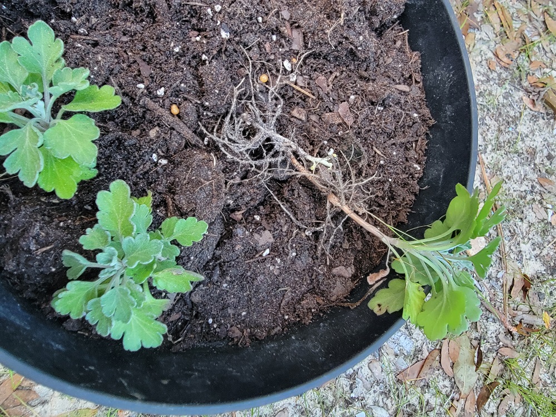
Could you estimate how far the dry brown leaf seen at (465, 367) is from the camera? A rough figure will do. About 322 mm.
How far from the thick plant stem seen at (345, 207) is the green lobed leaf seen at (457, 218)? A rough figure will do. About 54 mm.
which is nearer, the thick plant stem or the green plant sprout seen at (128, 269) The green plant sprout.
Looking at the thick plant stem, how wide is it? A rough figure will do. About 4 mm.
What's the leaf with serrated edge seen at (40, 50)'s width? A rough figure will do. About 23 mm.
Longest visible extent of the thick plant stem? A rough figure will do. About 70 mm.
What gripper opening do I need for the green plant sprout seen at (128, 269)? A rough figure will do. About 62 mm.
